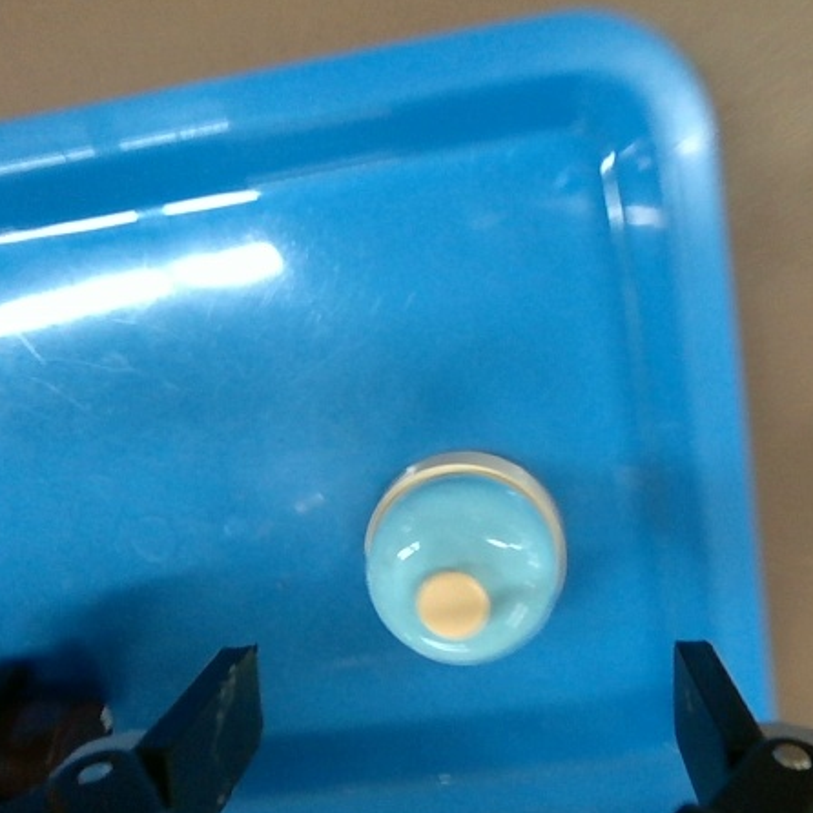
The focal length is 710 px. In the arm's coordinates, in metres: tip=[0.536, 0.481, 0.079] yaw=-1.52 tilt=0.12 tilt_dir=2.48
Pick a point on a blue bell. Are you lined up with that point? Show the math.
Blue bell: pixel (467, 582)
Where the gripper would land: (486, 569)
Gap right in the image: about -0.005 m
Gap up in the image: about -0.003 m
Image right, in the arm's axes = (cos(yaw), sin(yaw)) = (cos(-1.52), sin(-1.52)) = (0.051, -0.999)
Image up, in the arm's axes = (-sin(yaw), cos(yaw)) = (0.999, 0.051)
Move = gap right * image right + gap up * image up = -0.005 * (0.051, -0.999) + (-0.003) * (0.999, 0.051) = (-0.003, 0.005) m
New position = tip + move = (0.536, 0.481) + (-0.003, 0.005) = (0.533, 0.486) m
Length of the move = sqrt((-0.003)^2 + 0.005^2) = 0.006 m
Lined up (within 0.02 m)? 0.006 < 0.02, so yes
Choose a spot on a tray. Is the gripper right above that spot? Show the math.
Tray: pixel (146, 400)
Where the gripper would land: (486, 569)
Gap right in the image: about -0.117 m
Gap up in the image: about 0.045 m
Image right, in the arm's axes = (cos(yaw), sin(yaw)) = (cos(-1.52), sin(-1.52)) = (0.051, -0.999)
Image up, in the arm's axes = (-sin(yaw), cos(yaw)) = (0.999, 0.051)
Move = gap right * image right + gap up * image up = -0.117 * (0.051, -0.999) + 0.045 * (0.999, 0.051) = (0.039, 0.119) m
New position = tip + move = (0.536, 0.481) + (0.039, 0.119) = (0.575, 0.600) m
Length of the move = sqrt(0.039^2 + 0.119^2) = 0.125 m
Lined up (within 0.02 m)? 0.125 >= 0.02, so no
